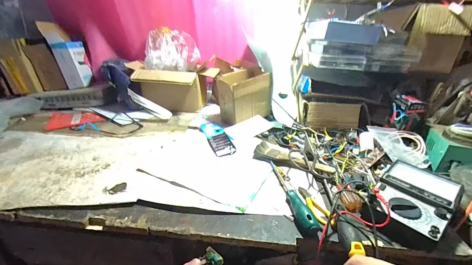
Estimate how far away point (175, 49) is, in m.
0.757
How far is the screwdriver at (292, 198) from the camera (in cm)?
45.6
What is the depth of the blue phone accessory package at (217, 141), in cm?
65.1
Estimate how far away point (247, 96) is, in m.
0.673
